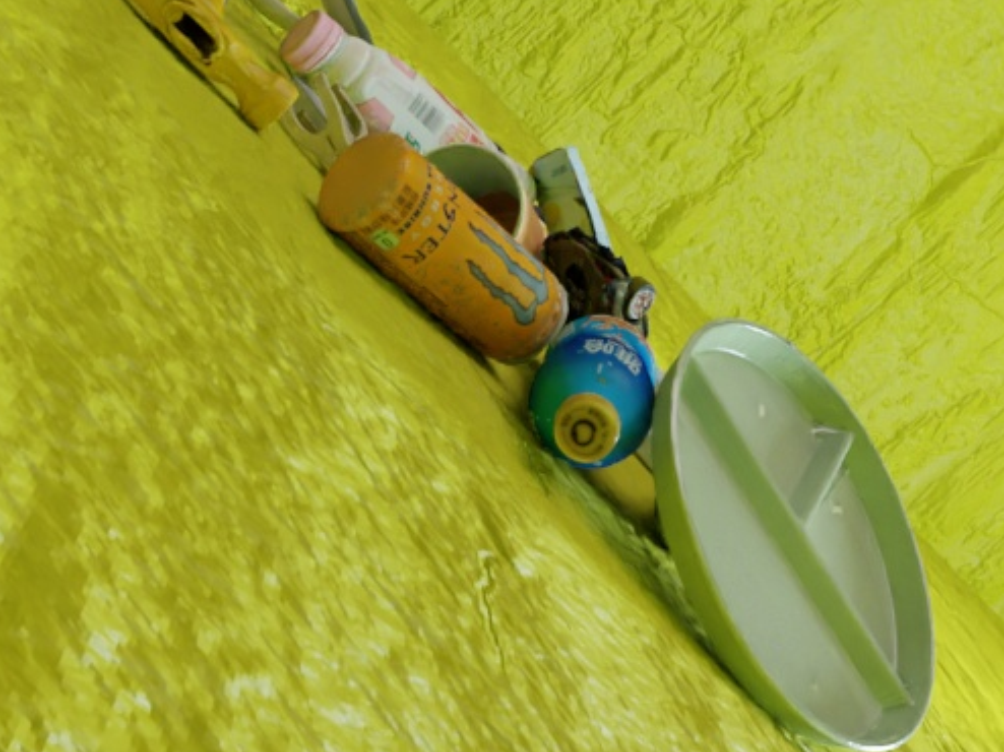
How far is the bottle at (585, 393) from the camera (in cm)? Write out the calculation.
Opposite edges: (593, 315), (593, 470)
Physical size ≈ 8.0 cm
Size in pixels = 470 − 315 = 155 px
Focal length ≈ 1860 px
Distance from the camera = focal length × physical size / size in pixels = 1860 × 8.0 / 155 = 96.0 cm
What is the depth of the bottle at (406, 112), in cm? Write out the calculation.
Opposite edges: (279, 46), (527, 205)
Physical size ≈ 19.5 cm
Size in pixels = √((527 − 279)² + (205 − 46)²) = 295 px
Distance from the camera = focal length × physical size / size in pixels = 1860 × 19.5 / 295 = 122.9 cm
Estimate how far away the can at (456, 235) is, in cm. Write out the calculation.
Opposite edges: (335, 159), (552, 338)
Physical size ≈ 14.4 cm
Size in pixels = √((552 − 335)² + (338 − 159)²) = 281 px
Distance from the camera = focal length × physical size / size in pixels = 1860 × 14.4 / 281 = 95.3 cm
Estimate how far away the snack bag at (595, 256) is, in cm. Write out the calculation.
Opposite edges: (540, 156), (639, 337)
Physical size ≈ 14.2 cm
Size in pixels = √((639 − 540)² + (337 − 156)²) = 206 px
Distance from the camera = focal length × physical size / size in pixels = 1860 × 14.2 / 206 = 128.2 cm
